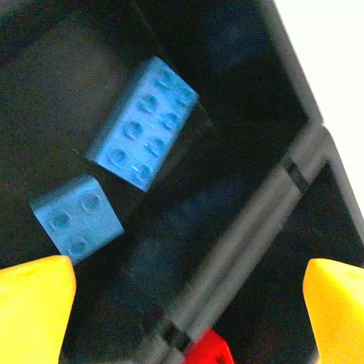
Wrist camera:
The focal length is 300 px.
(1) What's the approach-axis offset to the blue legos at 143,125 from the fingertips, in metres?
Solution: 0.081 m
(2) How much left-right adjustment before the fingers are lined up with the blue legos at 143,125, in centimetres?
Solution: Left: 2.5 cm
